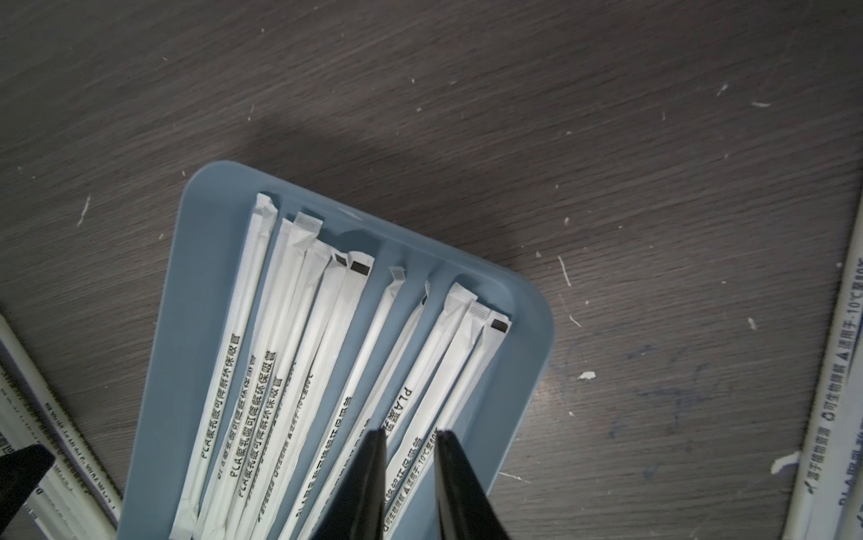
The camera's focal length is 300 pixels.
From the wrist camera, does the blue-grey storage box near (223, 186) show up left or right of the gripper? For the blue-grey storage box near (223, 186), it's left.
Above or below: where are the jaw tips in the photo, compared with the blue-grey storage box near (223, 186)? The jaw tips appear below the blue-grey storage box near (223, 186) in the photo.
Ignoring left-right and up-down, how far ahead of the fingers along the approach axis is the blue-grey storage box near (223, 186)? The blue-grey storage box near (223, 186): 0.091 meters.
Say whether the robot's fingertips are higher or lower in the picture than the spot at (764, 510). In the picture, the robot's fingertips appear higher than the spot at (764, 510).
